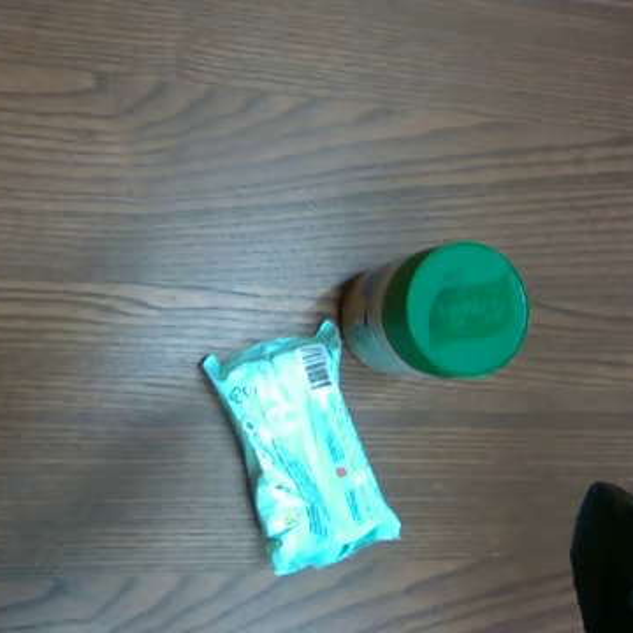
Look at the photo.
Estimate the distance from the camera to the green-lidded jar.

The depth of the green-lidded jar is 26.7 centimetres.

Give an estimate of the overall length of the green-lidded jar.

The actual length of the green-lidded jar is close to 9.6 centimetres.

Width of the green-lidded jar please.

The real-world width of the green-lidded jar is close to 5.9 centimetres.

